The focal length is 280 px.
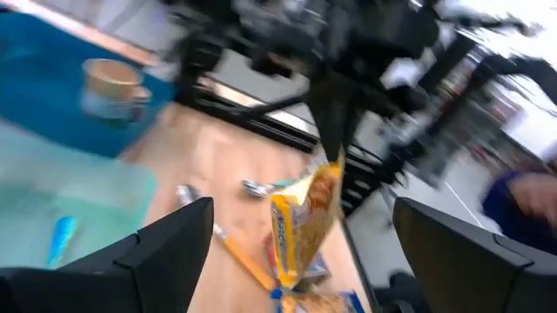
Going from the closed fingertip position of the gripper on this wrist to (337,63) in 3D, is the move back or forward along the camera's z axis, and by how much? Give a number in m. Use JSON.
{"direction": "forward", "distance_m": 0.135}

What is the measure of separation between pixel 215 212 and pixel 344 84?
0.919 ft

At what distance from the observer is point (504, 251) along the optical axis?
6.5 cm

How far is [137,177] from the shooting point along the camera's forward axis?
40.1cm

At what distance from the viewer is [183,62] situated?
543 mm

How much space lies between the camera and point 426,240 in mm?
87

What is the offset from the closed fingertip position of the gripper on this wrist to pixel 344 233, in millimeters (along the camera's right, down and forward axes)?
(113, 125, 438)

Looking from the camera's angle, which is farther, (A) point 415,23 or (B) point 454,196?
(B) point 454,196

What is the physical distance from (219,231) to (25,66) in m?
0.417

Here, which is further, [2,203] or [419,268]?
[2,203]

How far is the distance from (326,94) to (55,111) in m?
0.329

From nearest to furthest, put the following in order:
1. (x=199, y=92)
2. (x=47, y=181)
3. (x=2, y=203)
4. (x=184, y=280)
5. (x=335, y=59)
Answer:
(x=184, y=280) < (x=335, y=59) < (x=2, y=203) < (x=47, y=181) < (x=199, y=92)

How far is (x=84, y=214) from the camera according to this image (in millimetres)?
324

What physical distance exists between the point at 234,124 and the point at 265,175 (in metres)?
0.159

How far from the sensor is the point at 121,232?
0.330 metres

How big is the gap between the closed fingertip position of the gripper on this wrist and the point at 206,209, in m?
0.038

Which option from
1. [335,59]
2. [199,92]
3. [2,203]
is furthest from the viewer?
[199,92]

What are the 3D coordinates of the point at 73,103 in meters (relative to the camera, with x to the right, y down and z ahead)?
(-0.331, -0.089, 0.445)

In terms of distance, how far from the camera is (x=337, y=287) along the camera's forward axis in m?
0.433

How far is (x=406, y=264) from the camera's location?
214.9 cm

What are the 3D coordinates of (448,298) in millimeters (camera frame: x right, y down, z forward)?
(47, 39, 79)

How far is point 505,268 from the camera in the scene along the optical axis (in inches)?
2.40

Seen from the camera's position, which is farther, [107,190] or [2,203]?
[107,190]

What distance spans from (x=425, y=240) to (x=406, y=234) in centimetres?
1.1

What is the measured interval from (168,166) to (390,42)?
36.5 centimetres

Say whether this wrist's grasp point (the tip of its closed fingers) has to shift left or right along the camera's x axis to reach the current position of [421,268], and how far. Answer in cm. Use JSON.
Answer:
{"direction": "right", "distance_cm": 3.5}

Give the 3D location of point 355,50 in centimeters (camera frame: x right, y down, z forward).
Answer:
(6.6, -9.7, 25.0)
